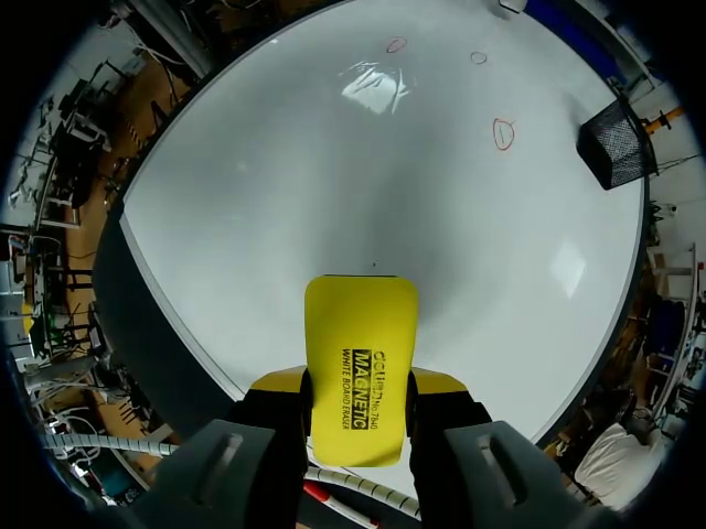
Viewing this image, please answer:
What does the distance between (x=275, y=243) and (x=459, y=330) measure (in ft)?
0.505

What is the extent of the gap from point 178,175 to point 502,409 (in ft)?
1.298

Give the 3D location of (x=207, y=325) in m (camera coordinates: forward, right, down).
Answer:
(0.170, -0.133, 0.049)

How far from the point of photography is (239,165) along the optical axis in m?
0.170

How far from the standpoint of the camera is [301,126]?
168mm

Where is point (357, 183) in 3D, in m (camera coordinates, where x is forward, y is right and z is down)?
(0.165, -0.001, -0.064)

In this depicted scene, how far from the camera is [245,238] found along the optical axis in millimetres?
168

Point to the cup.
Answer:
(614, 144)

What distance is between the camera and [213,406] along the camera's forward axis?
0.169 m

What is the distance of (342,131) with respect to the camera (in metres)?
0.166

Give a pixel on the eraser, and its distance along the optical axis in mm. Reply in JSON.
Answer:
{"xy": [363, 369], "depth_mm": 88}

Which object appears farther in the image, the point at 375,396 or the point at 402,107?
the point at 402,107

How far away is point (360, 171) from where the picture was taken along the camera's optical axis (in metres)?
0.165

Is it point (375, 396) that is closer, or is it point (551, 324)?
point (375, 396)

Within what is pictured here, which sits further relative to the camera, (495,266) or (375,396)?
(495,266)

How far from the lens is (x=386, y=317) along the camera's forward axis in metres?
0.091

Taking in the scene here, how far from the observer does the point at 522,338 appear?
0.157 metres

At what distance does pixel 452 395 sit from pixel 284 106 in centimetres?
24.4
